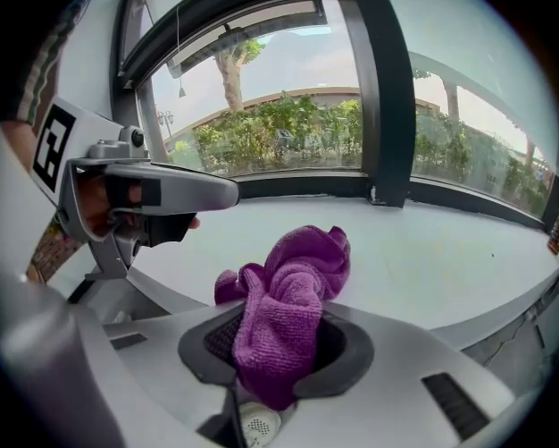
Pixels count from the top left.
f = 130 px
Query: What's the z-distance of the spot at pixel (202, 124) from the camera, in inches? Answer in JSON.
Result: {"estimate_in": 15}
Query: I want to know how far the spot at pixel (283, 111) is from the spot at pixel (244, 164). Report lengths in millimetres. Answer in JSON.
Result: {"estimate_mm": 200}
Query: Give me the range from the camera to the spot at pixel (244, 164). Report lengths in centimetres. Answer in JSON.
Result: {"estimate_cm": 42}
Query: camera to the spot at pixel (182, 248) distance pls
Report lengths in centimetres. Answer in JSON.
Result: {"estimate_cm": 22}
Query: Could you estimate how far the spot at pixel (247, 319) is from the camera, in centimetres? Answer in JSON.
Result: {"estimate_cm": 8}
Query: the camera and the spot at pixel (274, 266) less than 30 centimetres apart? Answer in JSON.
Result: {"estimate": true}
